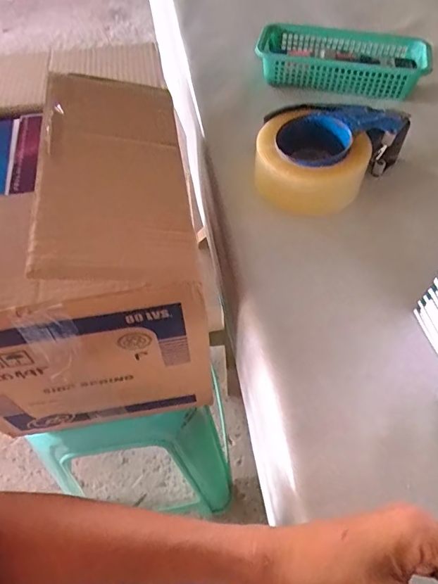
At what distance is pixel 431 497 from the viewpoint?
0.310 meters

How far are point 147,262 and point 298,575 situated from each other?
24.1cm

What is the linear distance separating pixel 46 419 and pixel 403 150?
53.7cm

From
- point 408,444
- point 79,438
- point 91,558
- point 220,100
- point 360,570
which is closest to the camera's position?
point 360,570

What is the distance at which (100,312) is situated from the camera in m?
0.370

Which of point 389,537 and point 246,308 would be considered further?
point 246,308

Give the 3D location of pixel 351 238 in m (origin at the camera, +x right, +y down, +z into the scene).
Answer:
(0.133, -0.054, 0.438)

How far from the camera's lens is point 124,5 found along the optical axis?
1.797 meters

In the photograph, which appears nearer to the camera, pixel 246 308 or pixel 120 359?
pixel 246 308

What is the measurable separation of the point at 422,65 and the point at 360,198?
0.218 metres

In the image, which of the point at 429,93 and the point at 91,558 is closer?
the point at 91,558

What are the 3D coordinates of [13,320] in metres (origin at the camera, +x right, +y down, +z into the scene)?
(-0.170, 0.024, 0.360)

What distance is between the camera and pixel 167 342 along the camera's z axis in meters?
0.431

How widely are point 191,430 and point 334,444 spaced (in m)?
0.352

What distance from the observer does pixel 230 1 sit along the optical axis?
0.660 metres

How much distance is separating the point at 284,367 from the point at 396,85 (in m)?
0.407

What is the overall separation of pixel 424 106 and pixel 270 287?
34.6 cm

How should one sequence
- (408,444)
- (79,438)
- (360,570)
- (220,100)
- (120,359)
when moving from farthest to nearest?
(79,438), (220,100), (120,359), (408,444), (360,570)

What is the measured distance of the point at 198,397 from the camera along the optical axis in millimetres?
561

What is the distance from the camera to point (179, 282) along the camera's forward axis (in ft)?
1.203

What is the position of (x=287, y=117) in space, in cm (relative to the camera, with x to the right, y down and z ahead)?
(7.4, -18.7, 46.5)

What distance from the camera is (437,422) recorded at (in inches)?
13.32

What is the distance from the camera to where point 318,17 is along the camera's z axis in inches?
26.67
